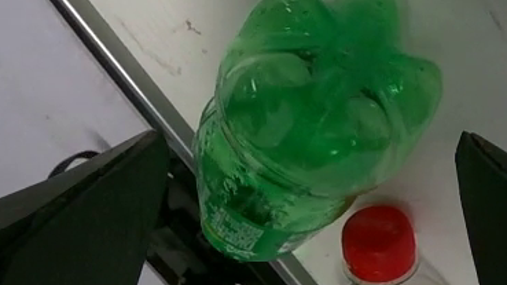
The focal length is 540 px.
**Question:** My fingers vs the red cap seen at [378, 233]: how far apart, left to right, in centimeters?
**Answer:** Around 2.4cm to the right.

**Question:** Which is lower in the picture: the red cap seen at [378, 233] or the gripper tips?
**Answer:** The red cap seen at [378, 233] is lower in the picture.

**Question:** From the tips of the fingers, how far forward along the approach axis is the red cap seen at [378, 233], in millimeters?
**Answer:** Around 9mm forward.

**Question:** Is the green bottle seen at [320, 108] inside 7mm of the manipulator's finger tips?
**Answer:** no

